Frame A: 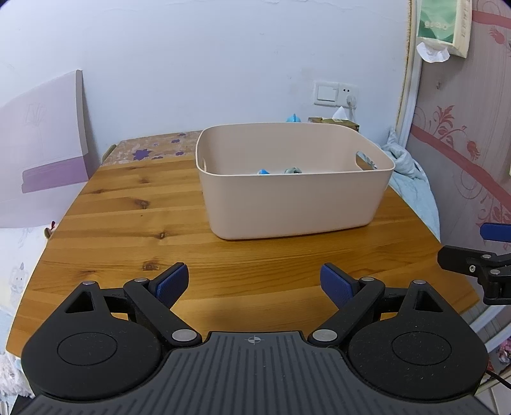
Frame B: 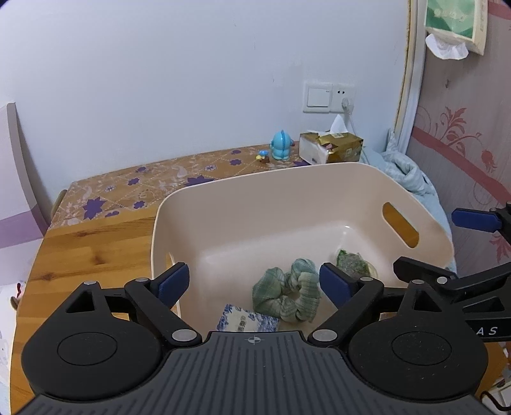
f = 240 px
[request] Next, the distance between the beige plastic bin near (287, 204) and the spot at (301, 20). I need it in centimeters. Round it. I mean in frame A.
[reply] The estimated distance from the spot at (301, 20) to the beige plastic bin near (287, 204) is 65 centimeters.
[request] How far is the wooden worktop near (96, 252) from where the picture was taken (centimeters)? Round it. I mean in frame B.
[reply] From where the picture was taken, the wooden worktop near (96, 252) is about 34 centimeters away.
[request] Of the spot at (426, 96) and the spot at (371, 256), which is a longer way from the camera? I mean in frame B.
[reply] Checking the spot at (426, 96) against the spot at (371, 256), the farther from the camera turns out to be the spot at (426, 96).
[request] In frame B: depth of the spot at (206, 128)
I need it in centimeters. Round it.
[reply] The range from the camera to the spot at (206, 128) is 57 centimeters.
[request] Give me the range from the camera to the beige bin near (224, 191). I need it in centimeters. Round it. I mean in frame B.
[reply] The beige bin near (224, 191) appears at a camera distance of 29 centimeters.
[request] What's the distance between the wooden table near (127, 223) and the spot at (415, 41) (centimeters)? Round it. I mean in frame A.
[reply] The wooden table near (127, 223) and the spot at (415, 41) sit about 109 centimeters from each other.
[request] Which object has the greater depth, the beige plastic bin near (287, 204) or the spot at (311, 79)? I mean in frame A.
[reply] Depth comparison of the beige plastic bin near (287, 204) and the spot at (311, 79): the farther is the spot at (311, 79).
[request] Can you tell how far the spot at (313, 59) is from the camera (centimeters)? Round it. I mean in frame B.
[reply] From where the picture was taken, the spot at (313, 59) is about 52 centimeters away.
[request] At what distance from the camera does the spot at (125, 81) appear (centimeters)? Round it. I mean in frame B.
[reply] From the lens, the spot at (125, 81) is about 43 centimeters away.
